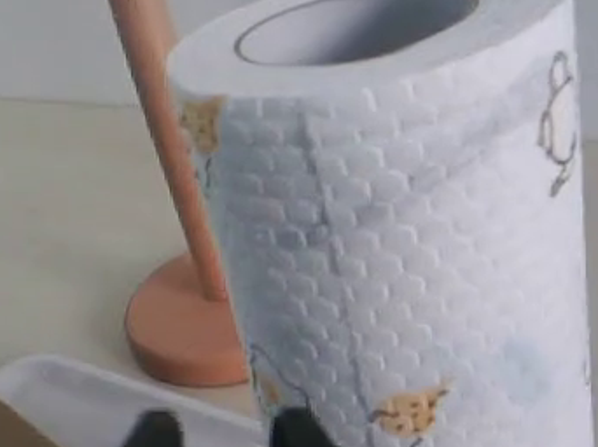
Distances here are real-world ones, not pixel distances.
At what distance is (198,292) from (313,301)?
356 mm

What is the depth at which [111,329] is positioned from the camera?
54.2 centimetres

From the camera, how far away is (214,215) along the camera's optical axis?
180mm

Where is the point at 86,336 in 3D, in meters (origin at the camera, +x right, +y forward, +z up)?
(-0.136, 0.542, -0.072)

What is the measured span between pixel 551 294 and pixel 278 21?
8.2cm

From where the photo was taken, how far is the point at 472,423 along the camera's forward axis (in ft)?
0.595

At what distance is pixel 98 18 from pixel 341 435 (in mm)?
751

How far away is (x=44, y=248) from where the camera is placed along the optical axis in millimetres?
662

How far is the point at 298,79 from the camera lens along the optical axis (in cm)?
15.8

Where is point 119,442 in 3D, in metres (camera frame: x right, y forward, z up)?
(-0.094, 0.445, -0.115)

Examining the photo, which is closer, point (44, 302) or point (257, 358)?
point (257, 358)

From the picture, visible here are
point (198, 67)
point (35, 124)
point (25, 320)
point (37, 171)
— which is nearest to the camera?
point (198, 67)

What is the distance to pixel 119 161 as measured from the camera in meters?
0.788

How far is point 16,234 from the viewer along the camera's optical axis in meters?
0.695

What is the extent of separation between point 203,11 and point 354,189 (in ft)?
2.122

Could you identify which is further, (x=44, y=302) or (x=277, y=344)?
(x=44, y=302)

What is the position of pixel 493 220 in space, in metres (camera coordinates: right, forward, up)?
(0.036, 0.165, 0.000)

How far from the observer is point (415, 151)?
0.155 meters

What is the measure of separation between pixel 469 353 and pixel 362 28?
0.248 ft

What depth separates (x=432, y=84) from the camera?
151mm

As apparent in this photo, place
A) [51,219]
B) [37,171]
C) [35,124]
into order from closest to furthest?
[51,219], [37,171], [35,124]

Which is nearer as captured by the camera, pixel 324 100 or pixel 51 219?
pixel 324 100

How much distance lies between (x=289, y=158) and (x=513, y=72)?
0.042 m
